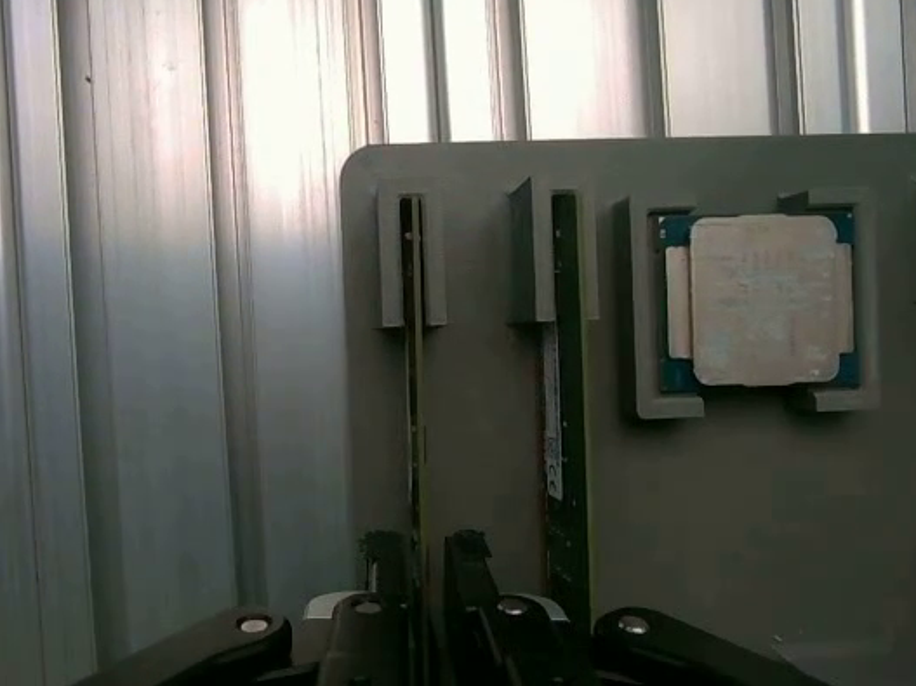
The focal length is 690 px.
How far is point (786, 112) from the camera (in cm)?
19.4
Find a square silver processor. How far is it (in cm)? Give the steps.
Position in the image: (770, 280)
Edges: (767, 217), (772, 385)
Span in pixels = sqrt((772 - 767)**2 + (385 - 217)**2) = 168 px
True span ~ 4.3 cm
Distance from the camera = focal length * true span / span in pixels = 690 * 4.3 / 168 = 17.7 cm
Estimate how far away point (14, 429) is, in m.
0.187
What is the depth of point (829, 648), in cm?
18.6
